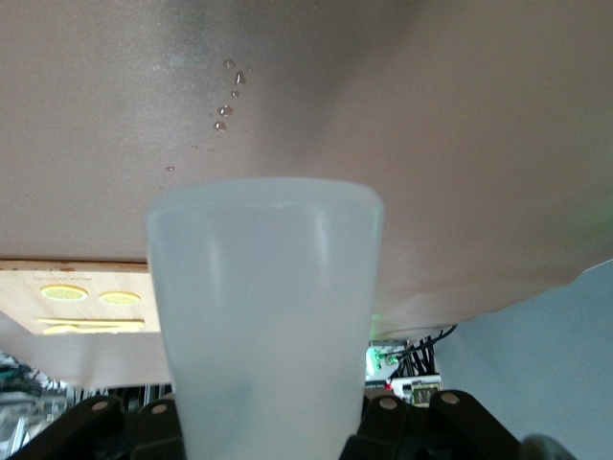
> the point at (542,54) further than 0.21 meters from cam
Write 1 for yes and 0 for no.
1
